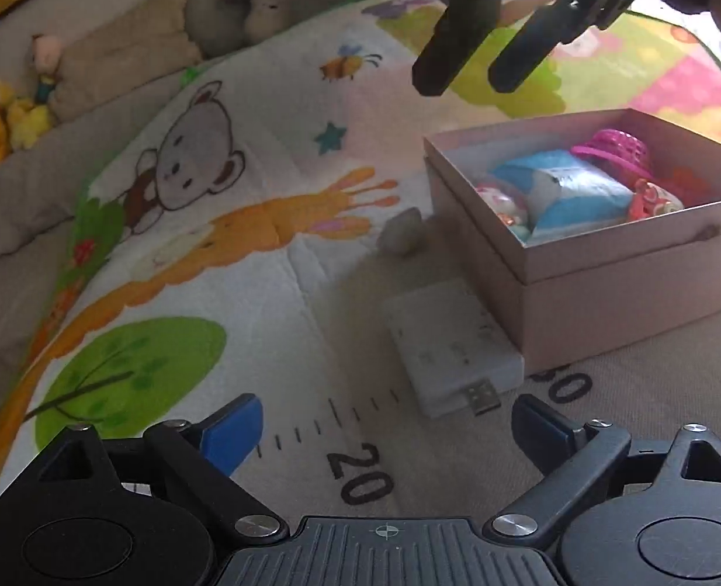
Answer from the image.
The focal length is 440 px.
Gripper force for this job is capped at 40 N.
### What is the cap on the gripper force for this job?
40 N

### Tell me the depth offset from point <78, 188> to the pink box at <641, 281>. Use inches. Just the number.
-34.9

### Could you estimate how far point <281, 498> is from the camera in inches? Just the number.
6.7

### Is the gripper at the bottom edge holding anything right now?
No, its jaws are open and nothing is between them.

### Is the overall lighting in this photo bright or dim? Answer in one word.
Dim

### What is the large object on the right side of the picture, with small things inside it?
An open pinkish box

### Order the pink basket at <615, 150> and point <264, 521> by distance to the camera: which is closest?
point <264, 521>

